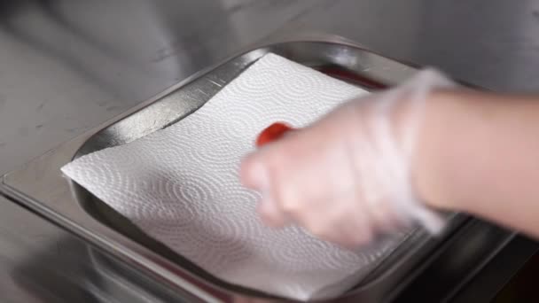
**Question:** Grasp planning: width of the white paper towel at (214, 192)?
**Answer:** About 21.0 cm

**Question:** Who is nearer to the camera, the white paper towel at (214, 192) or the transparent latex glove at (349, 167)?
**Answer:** The transparent latex glove

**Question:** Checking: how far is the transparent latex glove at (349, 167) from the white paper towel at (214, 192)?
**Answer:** About 17.6 cm

